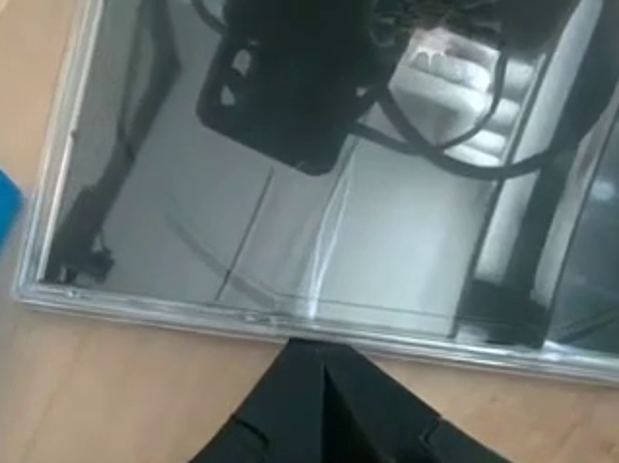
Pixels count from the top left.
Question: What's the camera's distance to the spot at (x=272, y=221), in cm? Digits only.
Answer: 10.5

